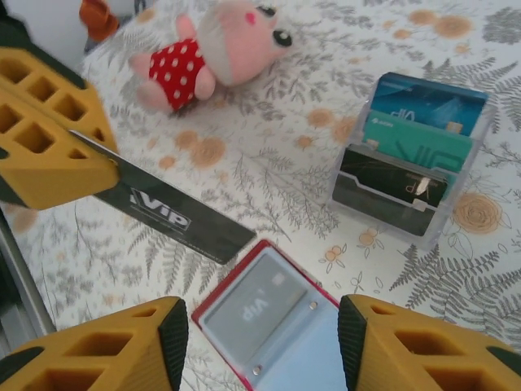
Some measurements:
Input: On a centred gripper, which side is a bumper pad against the dark credit card at 175,217 least needed, left or right?
Output: right
Input: If you stood where the camera is, facing the same way, which way, left or right, would you turn your head to look straight at the dark credit card at 175,217?
Output: left
